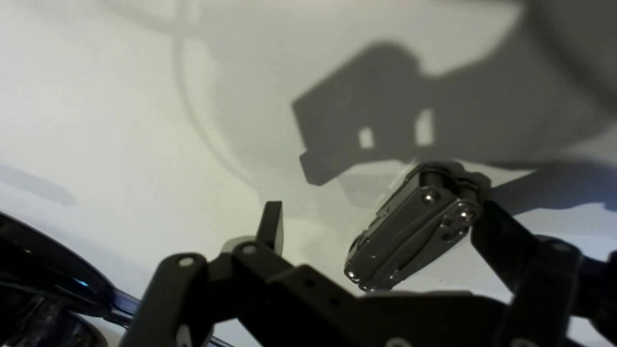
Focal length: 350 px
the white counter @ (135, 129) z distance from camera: 18.9 cm
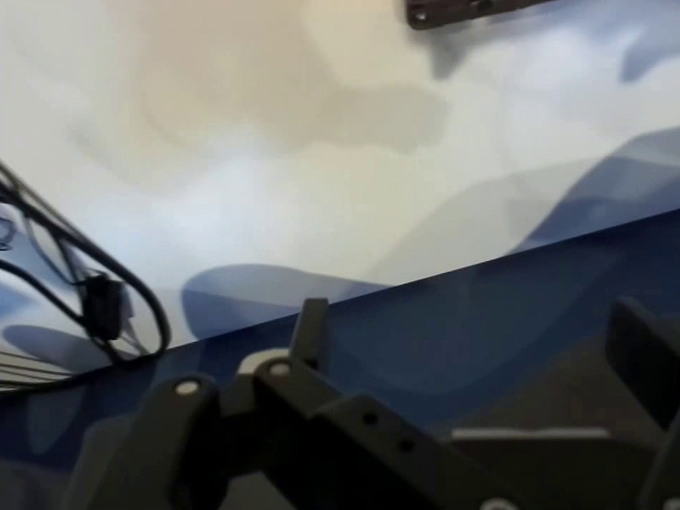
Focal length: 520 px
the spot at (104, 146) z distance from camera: 33.9 cm
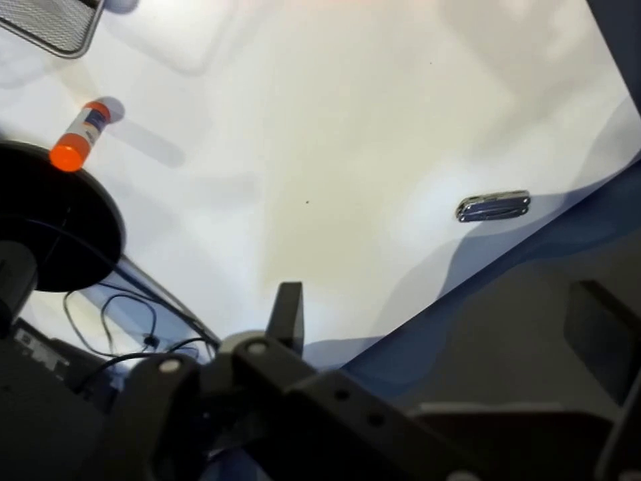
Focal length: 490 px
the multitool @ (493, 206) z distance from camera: 64.6 cm
